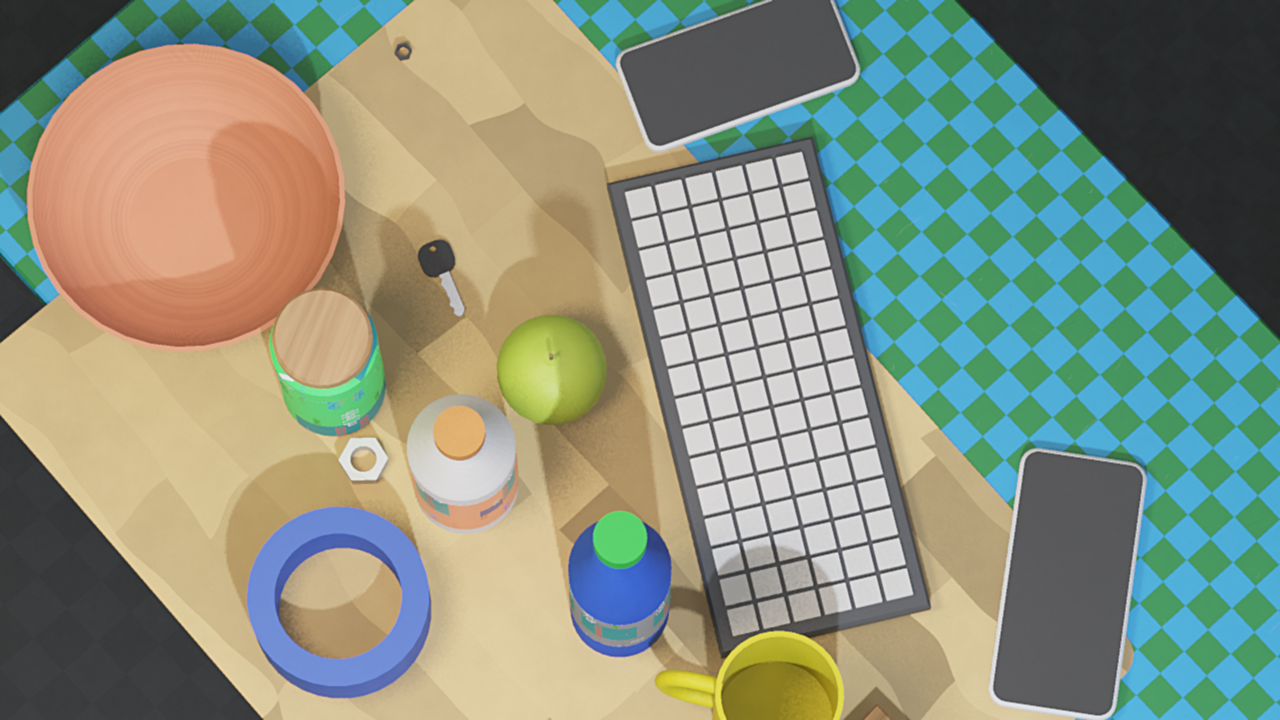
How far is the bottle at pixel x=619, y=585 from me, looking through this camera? 9.8 feet
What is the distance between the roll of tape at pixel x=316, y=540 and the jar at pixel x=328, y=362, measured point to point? 0.4 feet
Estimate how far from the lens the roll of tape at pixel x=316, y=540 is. 10.3 feet
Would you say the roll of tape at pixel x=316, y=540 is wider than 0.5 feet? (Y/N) N
